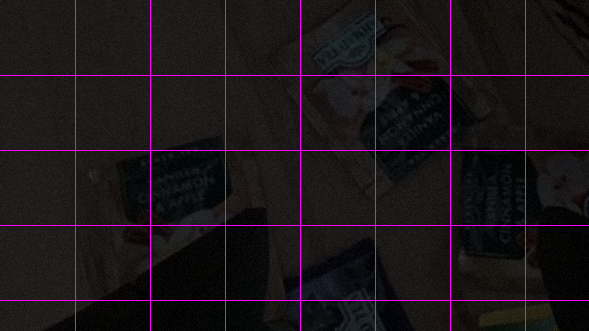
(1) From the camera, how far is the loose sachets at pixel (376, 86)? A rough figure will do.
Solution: 24cm
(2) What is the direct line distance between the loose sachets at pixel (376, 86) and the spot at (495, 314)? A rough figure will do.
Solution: 10cm
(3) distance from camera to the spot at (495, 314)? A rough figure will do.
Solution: 21cm
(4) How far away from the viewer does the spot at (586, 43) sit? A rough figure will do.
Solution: 23cm
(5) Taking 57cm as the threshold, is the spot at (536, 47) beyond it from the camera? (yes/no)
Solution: No
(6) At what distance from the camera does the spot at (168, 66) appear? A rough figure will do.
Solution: 25cm
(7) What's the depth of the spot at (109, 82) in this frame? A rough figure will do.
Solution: 25cm
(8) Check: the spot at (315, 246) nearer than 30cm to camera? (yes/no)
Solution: Yes
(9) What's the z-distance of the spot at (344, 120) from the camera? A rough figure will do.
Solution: 24cm
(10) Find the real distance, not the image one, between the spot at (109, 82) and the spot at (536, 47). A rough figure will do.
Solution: 18cm
